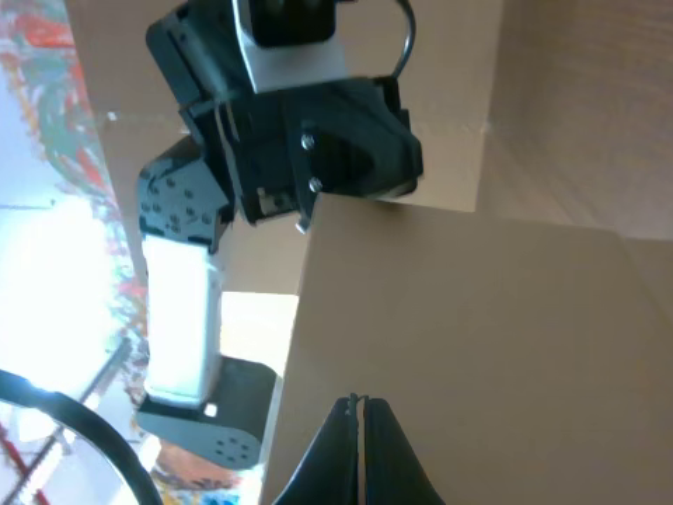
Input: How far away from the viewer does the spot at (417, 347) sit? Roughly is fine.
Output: From where the picture was taken, the spot at (417, 347) is about 14cm away.
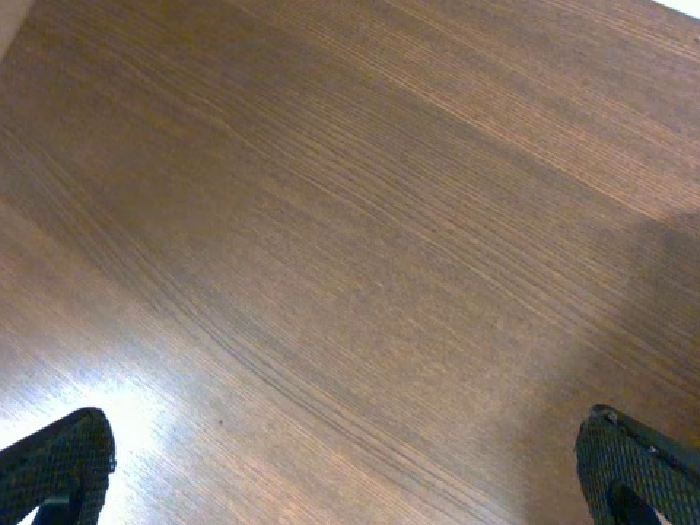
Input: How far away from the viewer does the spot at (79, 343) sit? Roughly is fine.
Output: From where the picture was taken, the spot at (79, 343) is about 44cm away.
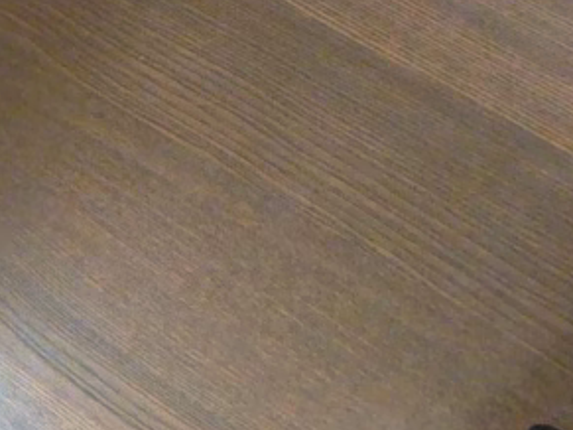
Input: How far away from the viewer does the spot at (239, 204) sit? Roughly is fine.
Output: From where the picture was taken, the spot at (239, 204) is about 39cm away.
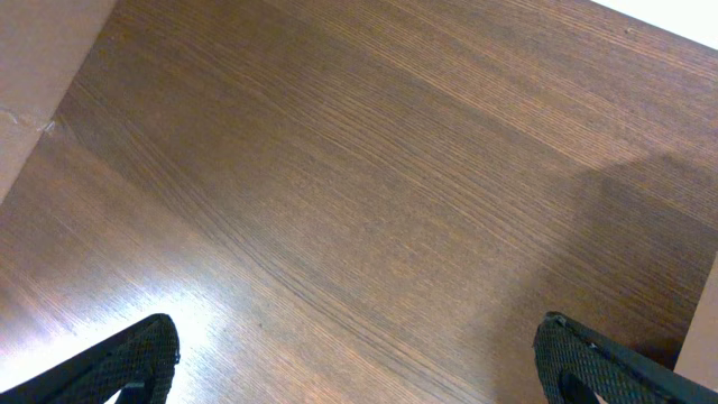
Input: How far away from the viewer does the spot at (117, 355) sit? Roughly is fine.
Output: From where the picture was taken, the spot at (117, 355) is about 7cm away.
